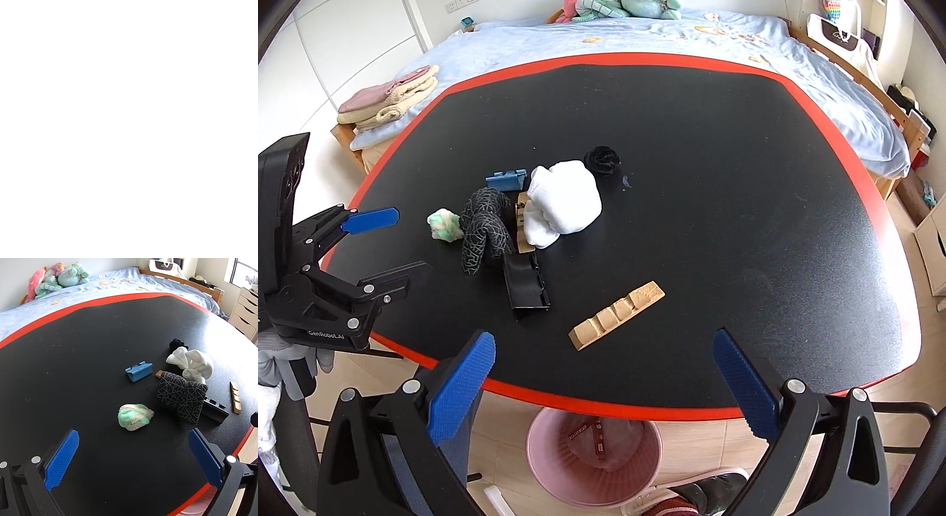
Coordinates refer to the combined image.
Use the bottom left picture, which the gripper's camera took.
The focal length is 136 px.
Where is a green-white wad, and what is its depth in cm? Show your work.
Pixel: (135, 416)
Opposite edges: (135, 404), (136, 429)
Size in pixels = √((136 − 135)² + (429 − 404)²) = 25 px
Physical size ≈ 2.5 cm
Depth = focal length × physical size ÷ size in pixels = 136 × 2.5 ÷ 25 = 13.6 cm
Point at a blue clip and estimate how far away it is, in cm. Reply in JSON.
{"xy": [139, 371], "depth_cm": 16.7}
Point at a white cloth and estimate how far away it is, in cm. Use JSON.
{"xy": [192, 364], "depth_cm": 15.3}
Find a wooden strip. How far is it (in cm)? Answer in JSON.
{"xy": [235, 396], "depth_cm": 16.1}
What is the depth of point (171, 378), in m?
0.13
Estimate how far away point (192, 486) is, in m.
0.10
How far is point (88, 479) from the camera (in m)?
0.11
